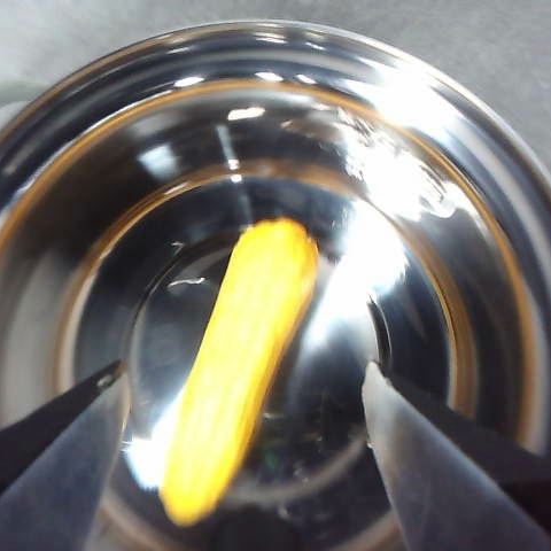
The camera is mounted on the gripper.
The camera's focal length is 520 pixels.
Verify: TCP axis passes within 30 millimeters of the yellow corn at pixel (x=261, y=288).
yes
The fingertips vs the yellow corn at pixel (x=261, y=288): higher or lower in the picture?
lower
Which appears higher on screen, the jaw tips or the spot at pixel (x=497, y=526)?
the jaw tips
